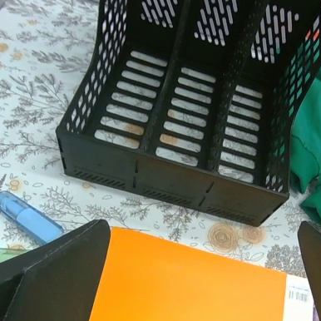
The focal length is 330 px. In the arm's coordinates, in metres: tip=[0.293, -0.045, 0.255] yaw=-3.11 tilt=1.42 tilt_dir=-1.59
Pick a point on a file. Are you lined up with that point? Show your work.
File: at (187, 319)
Spot straight below the gripper: (143, 314)
Error right in the image ~ 0.047 m
Error up in the image ~ -0.002 m
Image right, in the arm's axes = (cos(yaw), sin(yaw)) = (cos(-3.11), sin(-3.11)) = (-1.000, -0.032)
Image up, in the arm's axes = (-sin(yaw), cos(yaw)) = (0.032, -1.000)
Move = error right * image right + error up * image up = 0.047 * (-1.000, -0.032) + (-0.002) * (0.032, -1.000) = (-0.047, 0.000) m
New position = tip + move = (0.293, -0.045) + (-0.047, 0.000) = (0.246, -0.045) m
Length of the move = sqrt((-0.047)**2 + 0.000**2) = 0.047 m
Lined up (within 0.02 m)? 0.047 >= 0.02, so no
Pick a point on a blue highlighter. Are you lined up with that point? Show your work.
Blue highlighter: at (26, 219)
Spot straight below the gripper: (143, 314)
Error right in the image ~ -0.133 m
Error up in the image ~ 0.087 m
Image right, in the arm's axes = (cos(yaw), sin(yaw)) = (cos(-3.11), sin(-3.11)) = (-1.000, -0.032)
Image up, in the arm's axes = (-sin(yaw), cos(yaw)) = (0.032, -1.000)
Move = error right * image right + error up * image up = -0.133 * (-1.000, -0.032) + 0.087 * (0.032, -1.000) = (0.136, -0.083) m
New position = tip + move = (0.293, -0.045) + (0.136, -0.083) = (0.429, -0.128) m
Length of the move = sqrt(0.136**2 + (-0.083)**2) = 0.159 m
Lined up (within 0.02 m)? 0.159 >= 0.02, so no
